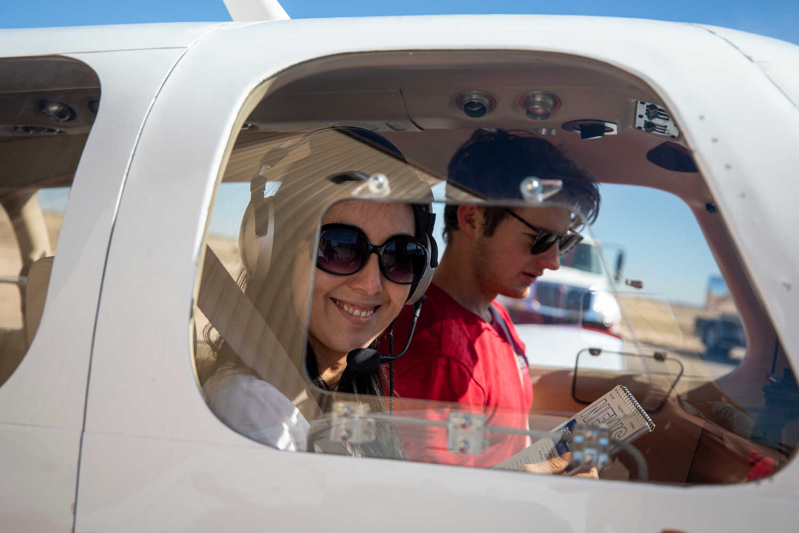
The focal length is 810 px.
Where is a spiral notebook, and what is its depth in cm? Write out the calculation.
Position in the image: (592, 416)
Edge pixels: (491, 467), (640, 406)
Apparent size = √((640 - 491)² + (467 - 406)²) = 161 px
Physical size ≈ 19.8 cm
Depth = focal length · physical size / apparent size = 810 · 19.8 / 161 = 99.6 cm
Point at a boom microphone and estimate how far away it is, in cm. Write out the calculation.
Position in the image: (375, 355)
Edge pixels: (352, 369), (426, 298)
Apparent size = √((426 - 352)² + (369 - 298)²) = 103 px
Physical size ≈ 13.4 cm
Depth = focal length · physical size / apparent size = 810 · 13.4 / 103 = 105.4 cm
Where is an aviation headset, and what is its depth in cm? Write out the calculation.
Position in the image: (266, 220)
Edge pixels: (247, 207), (431, 209)
Apparent size = √((431 - 247)² + (209 - 207)²) = 184 px
Physical size ≈ 21.5 cm
Depth = focal length · physical size / apparent size = 810 · 21.5 / 184 = 94.6 cm
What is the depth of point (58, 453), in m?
0.85
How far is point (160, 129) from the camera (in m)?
0.91
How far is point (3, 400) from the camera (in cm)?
88.3
